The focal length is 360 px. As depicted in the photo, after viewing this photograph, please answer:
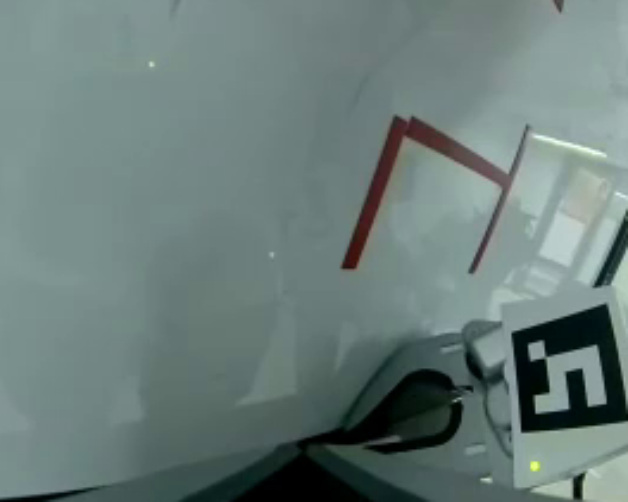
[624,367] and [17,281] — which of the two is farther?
[624,367]

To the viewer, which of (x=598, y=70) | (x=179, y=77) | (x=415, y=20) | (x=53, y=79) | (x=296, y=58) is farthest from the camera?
(x=598, y=70)

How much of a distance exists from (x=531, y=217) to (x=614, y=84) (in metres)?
0.23

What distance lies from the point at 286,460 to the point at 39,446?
11.7 cm

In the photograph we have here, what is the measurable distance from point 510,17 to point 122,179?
235 mm

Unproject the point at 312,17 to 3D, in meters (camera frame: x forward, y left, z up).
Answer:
(0.124, 0.000, 0.088)

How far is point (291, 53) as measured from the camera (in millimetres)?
125

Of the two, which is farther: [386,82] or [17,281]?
[386,82]

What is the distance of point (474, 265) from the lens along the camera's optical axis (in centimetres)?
27.8

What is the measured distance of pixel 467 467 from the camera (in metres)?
0.18

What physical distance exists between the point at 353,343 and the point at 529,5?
25.4cm

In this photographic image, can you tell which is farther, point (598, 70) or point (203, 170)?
point (598, 70)

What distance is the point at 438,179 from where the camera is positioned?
0.676 feet

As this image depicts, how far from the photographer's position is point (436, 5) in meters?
0.15

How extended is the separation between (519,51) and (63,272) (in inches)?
11.08

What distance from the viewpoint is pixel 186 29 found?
0.333 feet

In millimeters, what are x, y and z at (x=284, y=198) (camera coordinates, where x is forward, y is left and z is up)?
(149, 12, 22)

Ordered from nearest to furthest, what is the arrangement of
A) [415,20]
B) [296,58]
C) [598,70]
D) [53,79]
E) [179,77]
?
[53,79] < [179,77] < [296,58] < [415,20] < [598,70]

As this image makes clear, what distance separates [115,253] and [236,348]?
0.247ft

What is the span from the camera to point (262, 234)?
149 millimetres

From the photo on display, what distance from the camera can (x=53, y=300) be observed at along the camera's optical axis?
0.351 feet

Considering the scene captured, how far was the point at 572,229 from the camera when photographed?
42.1 cm

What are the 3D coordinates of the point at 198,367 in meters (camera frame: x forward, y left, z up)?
(0.156, 0.053, -0.054)
